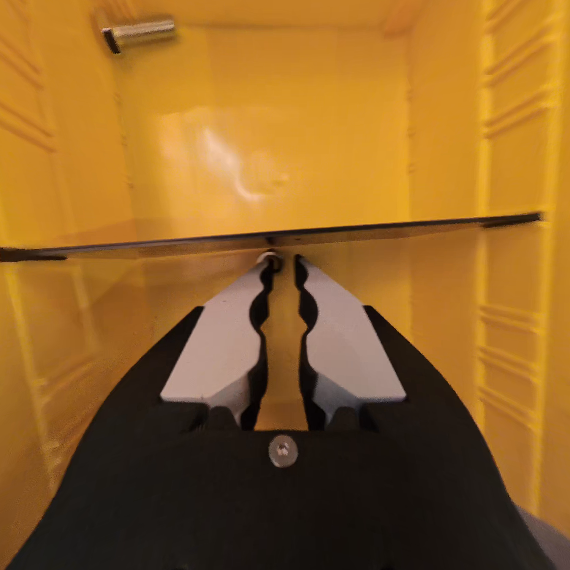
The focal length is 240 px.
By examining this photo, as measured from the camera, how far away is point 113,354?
4.52 inches

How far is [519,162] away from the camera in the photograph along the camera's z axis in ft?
0.359

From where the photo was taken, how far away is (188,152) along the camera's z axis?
150mm

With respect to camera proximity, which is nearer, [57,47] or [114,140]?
[57,47]

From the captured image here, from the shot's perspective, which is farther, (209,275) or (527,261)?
(209,275)

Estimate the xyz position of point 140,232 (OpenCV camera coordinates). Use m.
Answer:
(-0.090, -0.033, 0.149)

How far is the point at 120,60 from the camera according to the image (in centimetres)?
13.7

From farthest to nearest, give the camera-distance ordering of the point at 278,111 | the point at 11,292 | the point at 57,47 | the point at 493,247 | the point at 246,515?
the point at 278,111 > the point at 493,247 > the point at 57,47 > the point at 11,292 > the point at 246,515

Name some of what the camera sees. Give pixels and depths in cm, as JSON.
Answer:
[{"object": "yellow bin", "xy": [521, 185], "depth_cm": 11.0}, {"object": "bolt", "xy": [140, 32], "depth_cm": 13.1}, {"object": "thin dark divider", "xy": [401, 226], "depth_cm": 9.4}]

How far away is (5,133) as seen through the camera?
73mm

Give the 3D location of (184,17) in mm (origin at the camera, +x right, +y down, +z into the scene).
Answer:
(-57, -151, 136)

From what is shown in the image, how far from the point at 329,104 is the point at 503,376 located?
190 mm

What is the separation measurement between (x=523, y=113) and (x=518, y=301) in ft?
0.279

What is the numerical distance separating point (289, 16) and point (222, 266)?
15.5 cm

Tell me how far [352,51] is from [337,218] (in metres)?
0.107

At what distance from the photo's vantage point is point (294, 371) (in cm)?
17.4

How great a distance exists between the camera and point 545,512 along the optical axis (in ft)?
0.378

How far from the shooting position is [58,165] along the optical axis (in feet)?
0.306
